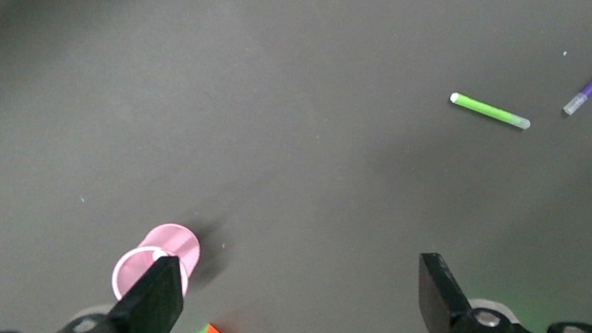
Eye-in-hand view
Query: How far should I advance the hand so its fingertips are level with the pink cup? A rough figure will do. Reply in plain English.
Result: 372 mm.
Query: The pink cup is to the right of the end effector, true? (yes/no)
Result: No.
